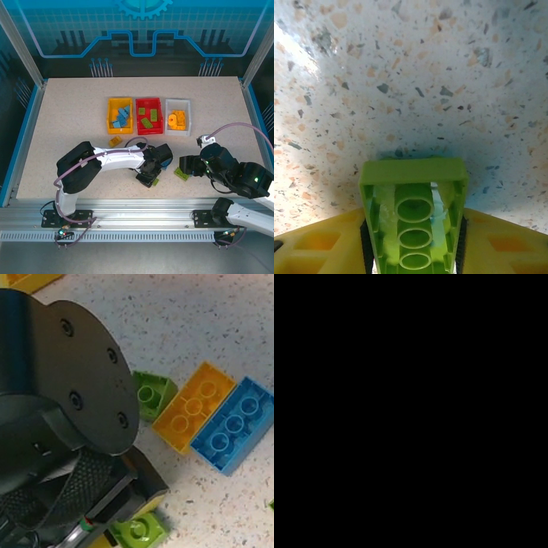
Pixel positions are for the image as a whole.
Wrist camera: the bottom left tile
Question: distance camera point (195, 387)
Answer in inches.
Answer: about 13.1 inches

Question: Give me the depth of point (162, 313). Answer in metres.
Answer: about 0.389 metres

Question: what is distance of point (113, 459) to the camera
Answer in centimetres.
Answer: about 24.9 centimetres

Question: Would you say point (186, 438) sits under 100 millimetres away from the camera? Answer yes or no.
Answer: no

